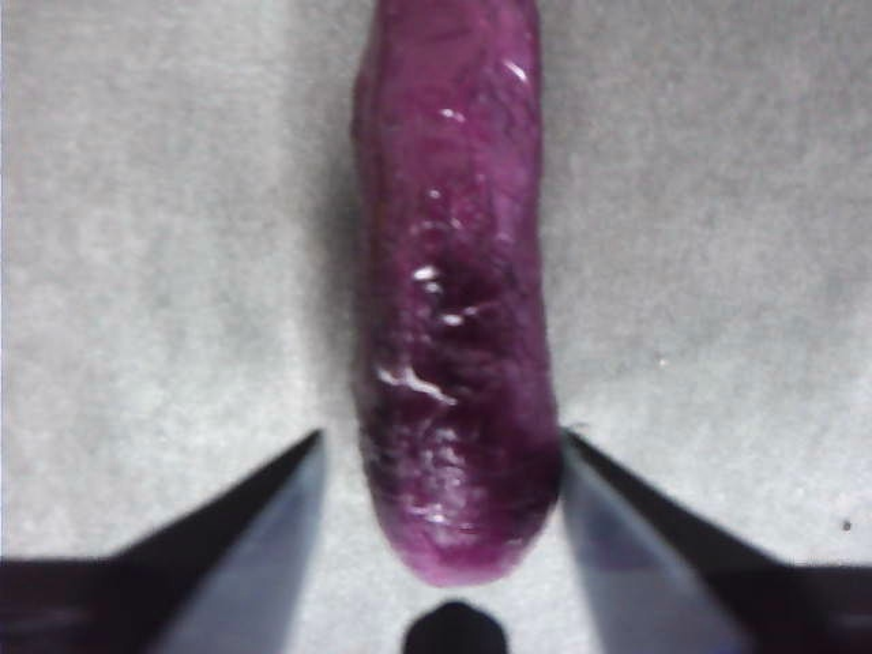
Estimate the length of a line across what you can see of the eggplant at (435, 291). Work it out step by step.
True size ≈ 3.4 cm
Edges: (359, 295), (540, 286)
Apparent size = sqrt((540 - 359)^2 + (295 - 286)^2) = 181 px
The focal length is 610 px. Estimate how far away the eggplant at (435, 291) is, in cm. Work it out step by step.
Distance = focal length * true size / apparent size = 610 * 3.4 / 181 = 11.5 cm
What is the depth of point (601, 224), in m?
0.141
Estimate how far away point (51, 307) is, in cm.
14.8
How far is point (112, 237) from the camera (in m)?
0.143
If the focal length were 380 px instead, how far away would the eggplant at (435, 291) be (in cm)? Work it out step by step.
Distance = focal length * true size / apparent size = 380 * 3.4 / 181 = 7.1 cm
